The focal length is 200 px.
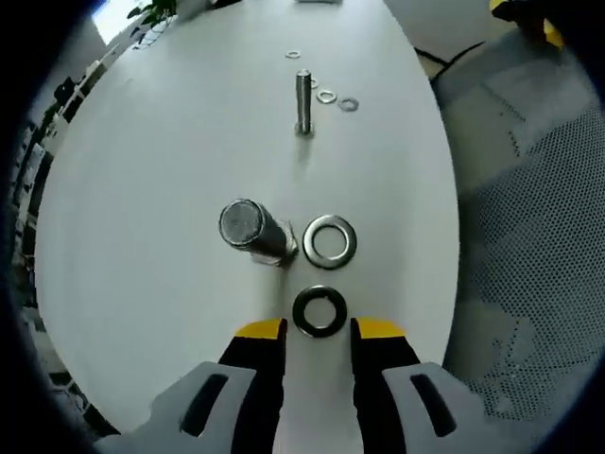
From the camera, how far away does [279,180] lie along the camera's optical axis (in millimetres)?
149

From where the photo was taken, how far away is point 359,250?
0.140m

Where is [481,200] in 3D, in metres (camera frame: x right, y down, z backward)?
(0.179, -0.032, -0.156)

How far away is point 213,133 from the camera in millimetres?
159

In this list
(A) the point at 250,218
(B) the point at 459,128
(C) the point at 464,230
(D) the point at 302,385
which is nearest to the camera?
(A) the point at 250,218

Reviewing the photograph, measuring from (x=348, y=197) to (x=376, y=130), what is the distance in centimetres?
7.4

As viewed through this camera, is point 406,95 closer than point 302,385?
No

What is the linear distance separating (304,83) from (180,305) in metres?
0.187

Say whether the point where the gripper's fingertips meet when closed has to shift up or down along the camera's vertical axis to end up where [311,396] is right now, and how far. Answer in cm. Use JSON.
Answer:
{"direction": "down", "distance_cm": 8.2}

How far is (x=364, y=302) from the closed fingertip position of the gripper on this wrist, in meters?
0.040

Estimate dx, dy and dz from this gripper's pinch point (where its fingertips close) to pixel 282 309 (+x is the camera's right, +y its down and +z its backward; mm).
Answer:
(-20, 5, -8)

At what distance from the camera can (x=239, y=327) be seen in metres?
0.129

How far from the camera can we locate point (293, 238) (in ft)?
0.444

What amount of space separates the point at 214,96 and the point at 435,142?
24.6 centimetres

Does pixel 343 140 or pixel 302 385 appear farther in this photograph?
pixel 343 140

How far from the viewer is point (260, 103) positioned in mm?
166

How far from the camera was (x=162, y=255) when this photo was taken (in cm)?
13.7

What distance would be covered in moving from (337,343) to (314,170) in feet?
0.432

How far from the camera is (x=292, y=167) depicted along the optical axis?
0.151 m

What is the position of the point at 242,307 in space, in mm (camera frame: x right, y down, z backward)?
(-52, 56, -132)

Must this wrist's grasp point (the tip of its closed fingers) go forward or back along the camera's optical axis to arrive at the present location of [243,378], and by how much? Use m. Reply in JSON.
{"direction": "back", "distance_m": 0.073}

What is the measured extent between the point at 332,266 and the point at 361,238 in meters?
0.029

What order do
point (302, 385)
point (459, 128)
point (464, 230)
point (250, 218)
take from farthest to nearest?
point (459, 128)
point (464, 230)
point (302, 385)
point (250, 218)

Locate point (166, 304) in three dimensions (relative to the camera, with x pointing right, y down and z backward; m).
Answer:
(-0.127, 0.063, -0.130)

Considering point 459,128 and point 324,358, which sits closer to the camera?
point 324,358

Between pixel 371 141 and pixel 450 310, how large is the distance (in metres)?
0.162

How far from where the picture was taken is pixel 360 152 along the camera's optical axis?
15.5 cm
